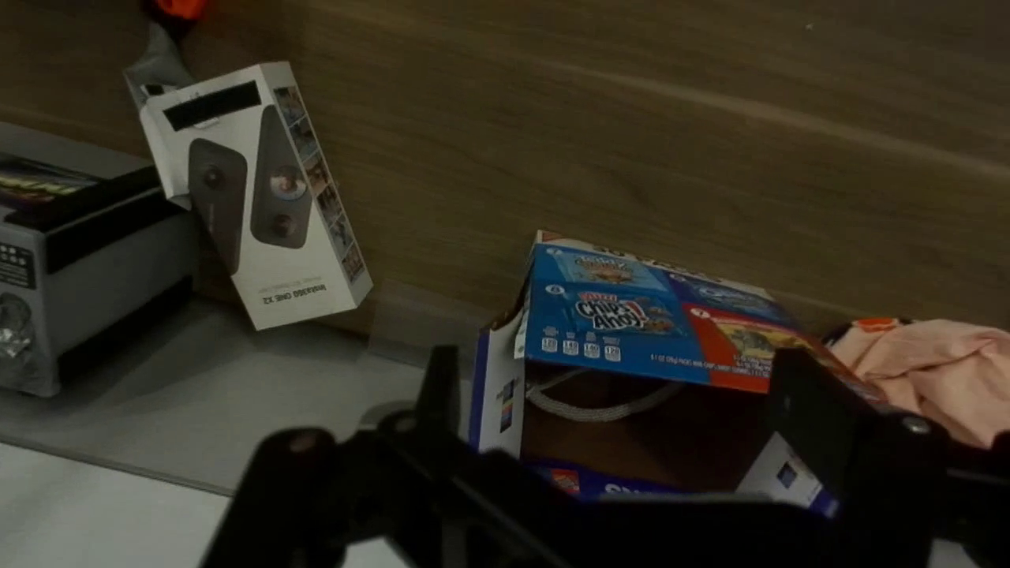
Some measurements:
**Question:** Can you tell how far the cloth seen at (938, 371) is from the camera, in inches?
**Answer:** 23.5

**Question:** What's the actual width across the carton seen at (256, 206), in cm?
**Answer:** 12.8

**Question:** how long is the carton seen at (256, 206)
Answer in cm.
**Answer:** 23.5

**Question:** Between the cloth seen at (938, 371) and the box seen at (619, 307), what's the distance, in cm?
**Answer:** 39.8

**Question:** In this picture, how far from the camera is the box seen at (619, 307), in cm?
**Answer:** 44.3

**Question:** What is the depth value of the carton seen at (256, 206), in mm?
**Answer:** 543

